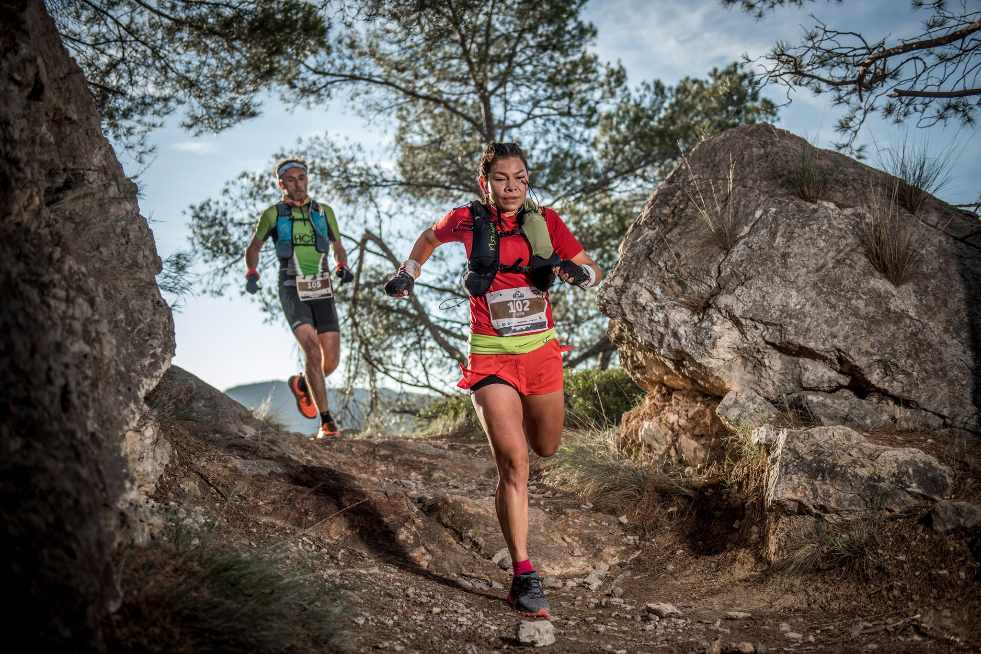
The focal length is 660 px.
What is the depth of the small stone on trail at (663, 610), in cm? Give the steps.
Edge pixels: (646, 610), (679, 610)
Actual size ≈ 18.3 cm
Apparent size = 679 - 646 = 33 px
Depth = focal length * actual size / apparent size = 660 * 18.3 / 33 = 366.0 cm
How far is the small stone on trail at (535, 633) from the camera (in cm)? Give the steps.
Edge pixels: (515, 634), (554, 632)
Actual size ≈ 18.0 cm
Apparent size = sqrt((554 - 515)^2 + (634 - 632)^2) = 39 px
Depth = focal length * actual size / apparent size = 660 * 18.0 / 39 = 304.6 cm
